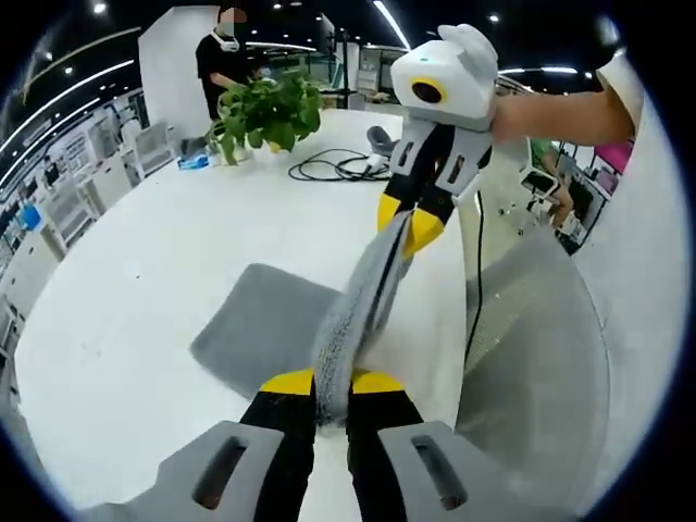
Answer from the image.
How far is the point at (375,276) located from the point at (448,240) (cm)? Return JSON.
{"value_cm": 37.1}
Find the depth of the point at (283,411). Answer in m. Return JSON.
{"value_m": 0.068}
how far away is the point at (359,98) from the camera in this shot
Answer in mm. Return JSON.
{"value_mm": 2597}
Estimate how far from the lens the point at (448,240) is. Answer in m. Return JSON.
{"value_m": 0.432}
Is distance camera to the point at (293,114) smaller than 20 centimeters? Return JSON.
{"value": false}
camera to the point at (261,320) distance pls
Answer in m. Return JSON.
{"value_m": 0.304}
